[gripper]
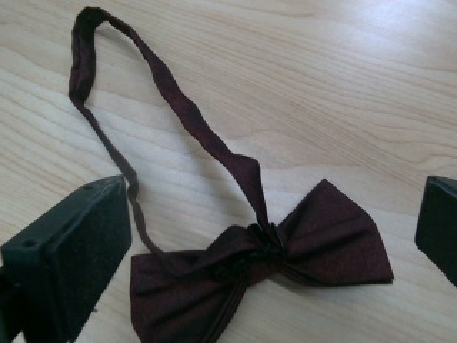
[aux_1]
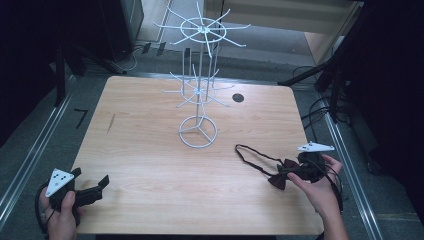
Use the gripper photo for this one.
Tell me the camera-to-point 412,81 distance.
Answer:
About 19.3 cm
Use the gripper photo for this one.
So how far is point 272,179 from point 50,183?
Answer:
About 12.3 cm
